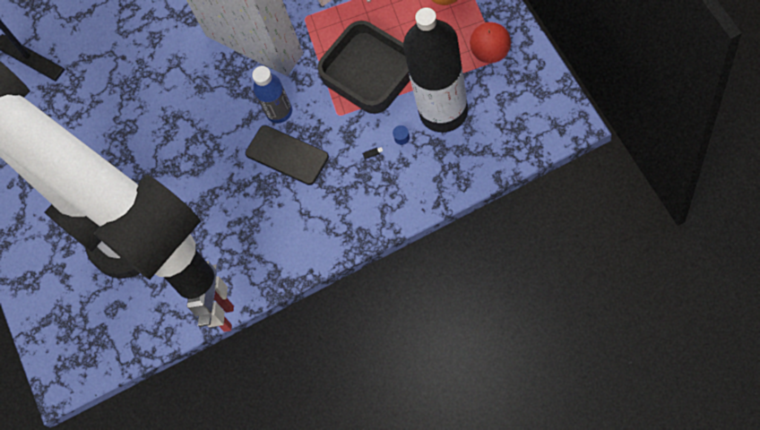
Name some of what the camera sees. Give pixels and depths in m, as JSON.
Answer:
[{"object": "bottle", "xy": [436, 73], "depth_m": 1.784}, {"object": "tray", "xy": [366, 67], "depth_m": 2.047}]

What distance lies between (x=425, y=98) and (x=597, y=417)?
3.018 ft

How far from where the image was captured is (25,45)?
2.175 metres

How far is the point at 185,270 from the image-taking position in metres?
1.600

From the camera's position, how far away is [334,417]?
8.193ft

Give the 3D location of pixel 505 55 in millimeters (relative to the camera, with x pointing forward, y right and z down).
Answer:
(1993, 222, -281)

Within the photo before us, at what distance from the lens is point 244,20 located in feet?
6.353

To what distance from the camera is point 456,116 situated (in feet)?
6.362

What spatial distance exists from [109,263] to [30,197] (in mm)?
234

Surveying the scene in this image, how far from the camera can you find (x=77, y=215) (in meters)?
1.772

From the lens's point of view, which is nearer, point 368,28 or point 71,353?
point 71,353

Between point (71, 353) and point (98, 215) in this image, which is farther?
point (71, 353)

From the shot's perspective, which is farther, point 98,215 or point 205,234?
point 205,234

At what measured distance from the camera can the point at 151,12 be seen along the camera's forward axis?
2163mm

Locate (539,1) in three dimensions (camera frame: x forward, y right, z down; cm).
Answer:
(272.7, 38.6, -51.6)

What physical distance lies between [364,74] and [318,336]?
0.759 metres

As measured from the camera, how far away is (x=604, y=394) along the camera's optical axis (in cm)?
243.4

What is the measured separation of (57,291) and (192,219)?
0.541m
